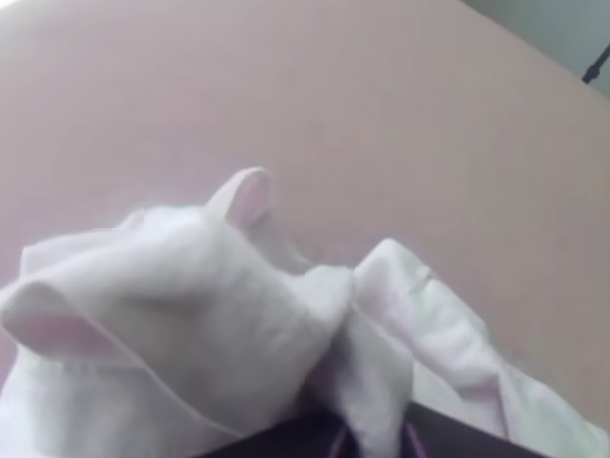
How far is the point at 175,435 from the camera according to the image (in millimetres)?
101

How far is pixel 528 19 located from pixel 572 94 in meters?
1.066

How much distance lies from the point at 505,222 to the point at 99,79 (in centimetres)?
23.9

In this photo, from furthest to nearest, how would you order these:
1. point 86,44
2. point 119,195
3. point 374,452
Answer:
point 86,44
point 119,195
point 374,452

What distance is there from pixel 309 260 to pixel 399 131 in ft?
0.393

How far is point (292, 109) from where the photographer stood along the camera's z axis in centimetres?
31.9

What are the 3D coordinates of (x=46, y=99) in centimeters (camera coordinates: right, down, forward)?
(-13.3, -6.7, 27.1)

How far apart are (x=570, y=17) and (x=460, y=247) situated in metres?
1.276

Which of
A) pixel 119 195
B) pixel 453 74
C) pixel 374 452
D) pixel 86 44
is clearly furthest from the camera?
pixel 453 74

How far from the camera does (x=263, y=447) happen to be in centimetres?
7.7

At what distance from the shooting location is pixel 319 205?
28.2cm

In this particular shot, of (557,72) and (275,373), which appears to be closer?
(275,373)

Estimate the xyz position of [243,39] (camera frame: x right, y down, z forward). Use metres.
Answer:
(-0.040, -0.119, 0.349)

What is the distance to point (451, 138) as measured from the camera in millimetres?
351

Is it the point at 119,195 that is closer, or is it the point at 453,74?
the point at 119,195

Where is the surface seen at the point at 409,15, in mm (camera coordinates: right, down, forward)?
(80, -172, 437)

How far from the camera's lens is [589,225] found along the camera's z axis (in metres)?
0.343

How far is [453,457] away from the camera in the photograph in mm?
68

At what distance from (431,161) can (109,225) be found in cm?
18.5

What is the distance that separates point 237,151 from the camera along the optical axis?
0.943 ft

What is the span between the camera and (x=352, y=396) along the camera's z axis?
9.5 cm

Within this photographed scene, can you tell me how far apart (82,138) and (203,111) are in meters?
0.066

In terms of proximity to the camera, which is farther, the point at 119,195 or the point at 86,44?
the point at 86,44
